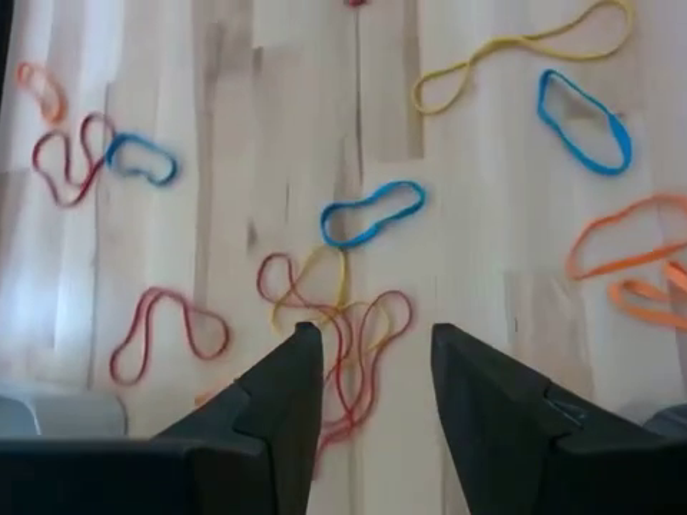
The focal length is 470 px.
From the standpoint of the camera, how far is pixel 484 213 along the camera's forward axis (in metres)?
0.30

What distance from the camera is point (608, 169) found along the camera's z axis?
27.6 centimetres

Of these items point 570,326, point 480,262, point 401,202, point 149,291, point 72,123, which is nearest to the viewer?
point 570,326

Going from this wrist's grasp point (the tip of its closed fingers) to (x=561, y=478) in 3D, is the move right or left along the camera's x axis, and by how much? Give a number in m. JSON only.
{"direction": "right", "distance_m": 0.018}

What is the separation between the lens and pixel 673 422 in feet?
0.76

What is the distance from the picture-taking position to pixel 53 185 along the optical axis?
40.5 cm

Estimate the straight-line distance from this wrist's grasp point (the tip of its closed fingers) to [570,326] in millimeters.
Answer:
203

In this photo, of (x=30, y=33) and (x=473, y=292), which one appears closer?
(x=473, y=292)

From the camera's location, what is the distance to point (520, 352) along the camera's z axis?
27.5cm

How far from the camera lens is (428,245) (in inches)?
11.88

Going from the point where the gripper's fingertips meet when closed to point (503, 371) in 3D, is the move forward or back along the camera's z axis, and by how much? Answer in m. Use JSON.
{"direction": "back", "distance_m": 0.029}

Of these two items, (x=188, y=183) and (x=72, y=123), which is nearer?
(x=188, y=183)

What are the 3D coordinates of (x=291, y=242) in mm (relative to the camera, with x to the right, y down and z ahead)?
(-37, -11, 329)

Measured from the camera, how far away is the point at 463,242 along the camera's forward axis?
296mm

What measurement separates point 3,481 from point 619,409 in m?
0.29

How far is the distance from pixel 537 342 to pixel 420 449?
9.5 centimetres

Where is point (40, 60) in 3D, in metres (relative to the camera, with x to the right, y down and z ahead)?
(-0.291, -0.190, 0.439)

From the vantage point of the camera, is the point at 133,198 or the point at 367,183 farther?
the point at 133,198

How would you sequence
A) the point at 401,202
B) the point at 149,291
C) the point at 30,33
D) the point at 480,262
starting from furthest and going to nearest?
the point at 30,33
the point at 149,291
the point at 401,202
the point at 480,262

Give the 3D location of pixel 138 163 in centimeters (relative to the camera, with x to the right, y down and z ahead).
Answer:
(-17.1, -7.8, 38.2)

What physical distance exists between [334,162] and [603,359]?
0.690ft

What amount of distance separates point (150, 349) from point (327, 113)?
22.0 centimetres

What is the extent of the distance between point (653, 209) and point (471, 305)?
11.7 cm

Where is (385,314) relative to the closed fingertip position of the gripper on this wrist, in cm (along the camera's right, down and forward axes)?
(1.9, 1.6, 19.1)

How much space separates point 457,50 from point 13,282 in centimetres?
41.0

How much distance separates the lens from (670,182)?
269 millimetres

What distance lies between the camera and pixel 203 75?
1.245 ft
